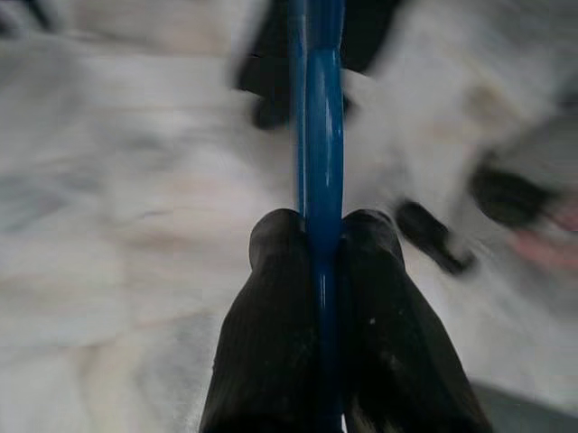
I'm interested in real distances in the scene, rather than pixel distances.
Distance between the spot at pixel (442, 113) and the spot at pixel (139, 305) please
=> Roughly 723 millimetres
The spot at pixel (139, 305) or the spot at pixel (458, 124): which one is nearer the camera?
=> The spot at pixel (139, 305)
Please tell me the depth of the spot at pixel (7, 105) as seen from the camera.
=> Roughly 780 millimetres
Estimate the camera's range to the spot at pixel (442, 113).
=> Roughly 776 millimetres
Can you tell how far the spot at pixel (516, 227) is from the camera?
=> Roughly 367 millimetres
Find the distance between the spot at pixel (72, 403) and the spot at pixel (7, 105).
=> Roughly 640 millimetres
Say how far the spot at pixel (516, 227) is from the spot at pixel (458, 124).
=> Roughly 481 millimetres
